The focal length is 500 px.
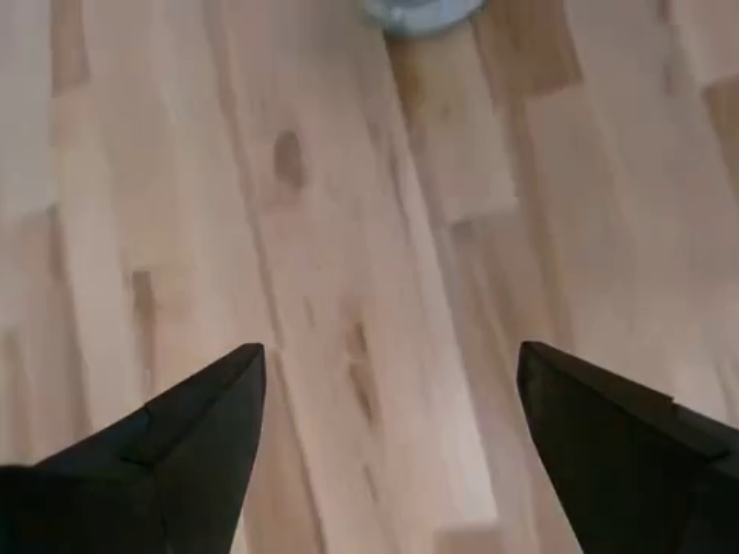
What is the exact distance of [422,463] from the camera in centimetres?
24.4

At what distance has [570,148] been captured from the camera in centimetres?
23.9

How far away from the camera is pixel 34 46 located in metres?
0.318

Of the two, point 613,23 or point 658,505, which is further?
point 613,23

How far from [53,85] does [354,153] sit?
0.211 metres

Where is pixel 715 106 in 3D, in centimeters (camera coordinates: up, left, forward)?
(7.6, -15.4, 22.6)

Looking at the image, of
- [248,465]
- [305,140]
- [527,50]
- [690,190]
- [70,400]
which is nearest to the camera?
[248,465]

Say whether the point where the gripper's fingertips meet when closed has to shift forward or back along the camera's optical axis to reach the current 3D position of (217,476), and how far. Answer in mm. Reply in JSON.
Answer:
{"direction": "back", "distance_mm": 33}

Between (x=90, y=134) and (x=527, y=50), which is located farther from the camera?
(x=90, y=134)

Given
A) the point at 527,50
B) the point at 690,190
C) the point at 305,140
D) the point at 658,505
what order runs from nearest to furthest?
the point at 658,505 → the point at 690,190 → the point at 527,50 → the point at 305,140

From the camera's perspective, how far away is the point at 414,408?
0.247 meters

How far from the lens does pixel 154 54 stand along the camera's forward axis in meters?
0.296

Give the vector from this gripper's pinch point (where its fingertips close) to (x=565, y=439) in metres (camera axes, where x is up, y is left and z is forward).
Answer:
(-0.010, -0.028, -0.022)

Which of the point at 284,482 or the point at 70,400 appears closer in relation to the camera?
the point at 284,482

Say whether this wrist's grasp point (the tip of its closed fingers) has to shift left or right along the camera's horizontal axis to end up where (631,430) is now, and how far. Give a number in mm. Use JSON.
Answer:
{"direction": "right", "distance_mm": 30}

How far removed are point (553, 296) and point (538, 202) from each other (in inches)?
1.78

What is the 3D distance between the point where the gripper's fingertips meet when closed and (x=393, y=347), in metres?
0.143

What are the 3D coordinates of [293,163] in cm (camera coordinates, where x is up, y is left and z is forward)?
(6.2, 4.2, 27.0)

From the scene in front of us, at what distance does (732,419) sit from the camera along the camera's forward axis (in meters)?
0.217

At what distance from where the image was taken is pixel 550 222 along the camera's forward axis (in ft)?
0.783

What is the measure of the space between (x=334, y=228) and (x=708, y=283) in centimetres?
17.4

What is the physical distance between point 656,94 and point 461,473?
0.651 ft

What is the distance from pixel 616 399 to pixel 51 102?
0.362 metres

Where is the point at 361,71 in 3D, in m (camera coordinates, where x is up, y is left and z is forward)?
(0.109, 0.005, 0.265)

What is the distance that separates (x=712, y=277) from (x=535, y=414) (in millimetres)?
172

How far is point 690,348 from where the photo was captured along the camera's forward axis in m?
0.222

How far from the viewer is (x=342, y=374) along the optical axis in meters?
0.256
